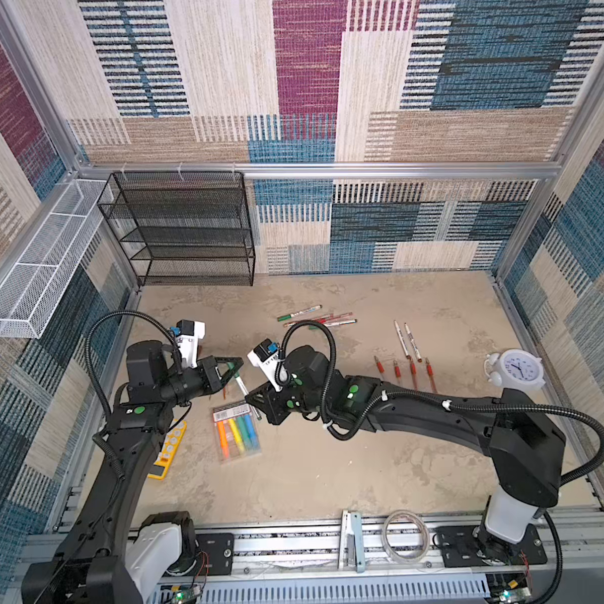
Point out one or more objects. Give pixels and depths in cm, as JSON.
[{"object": "coiled clear cable", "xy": [409, 513], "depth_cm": 77.9}, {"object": "metal bracket on rail", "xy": [351, 550], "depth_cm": 73.3}, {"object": "black wire mesh shelf", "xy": [174, 228], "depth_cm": 111.3}, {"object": "white wire mesh basket", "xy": [25, 301], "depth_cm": 71.9}]
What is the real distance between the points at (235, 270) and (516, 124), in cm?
85.3
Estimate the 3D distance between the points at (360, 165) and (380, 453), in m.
0.70
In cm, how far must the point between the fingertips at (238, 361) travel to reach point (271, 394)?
13.4
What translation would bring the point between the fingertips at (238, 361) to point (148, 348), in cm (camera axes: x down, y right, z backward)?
-4.0, -12.2, 15.6
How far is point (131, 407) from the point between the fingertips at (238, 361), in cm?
24.0
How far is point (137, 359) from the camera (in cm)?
59.7
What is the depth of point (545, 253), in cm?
103.4
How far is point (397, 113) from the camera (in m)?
0.87
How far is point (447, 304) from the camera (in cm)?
114.9
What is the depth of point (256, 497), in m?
0.82
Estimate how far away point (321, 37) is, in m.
0.75
